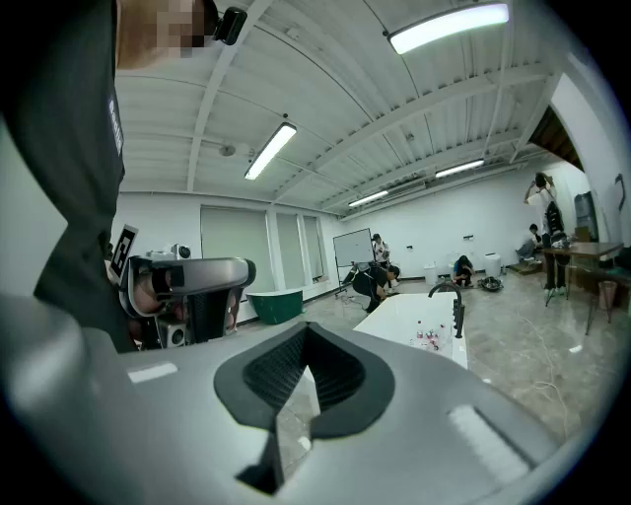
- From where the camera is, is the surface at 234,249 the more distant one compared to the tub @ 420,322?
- Yep
